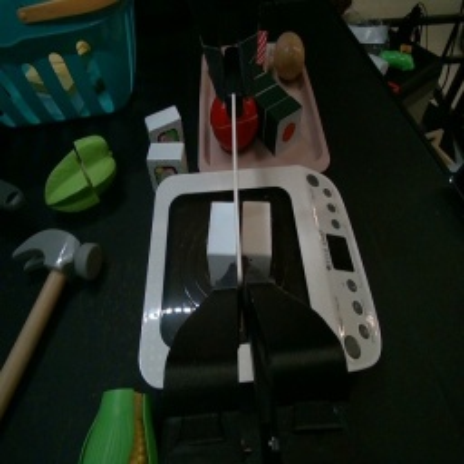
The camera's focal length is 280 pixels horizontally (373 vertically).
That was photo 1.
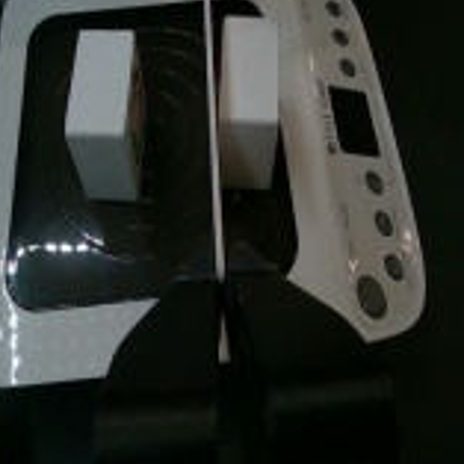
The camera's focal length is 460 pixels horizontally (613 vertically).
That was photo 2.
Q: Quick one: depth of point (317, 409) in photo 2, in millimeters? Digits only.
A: 76
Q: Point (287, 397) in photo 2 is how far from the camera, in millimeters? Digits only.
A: 79
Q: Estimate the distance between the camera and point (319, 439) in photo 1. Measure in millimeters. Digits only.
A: 69
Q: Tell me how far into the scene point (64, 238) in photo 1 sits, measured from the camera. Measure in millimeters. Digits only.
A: 250
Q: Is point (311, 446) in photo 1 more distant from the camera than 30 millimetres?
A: Yes.
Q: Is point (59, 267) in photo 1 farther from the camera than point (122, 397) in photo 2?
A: Yes.
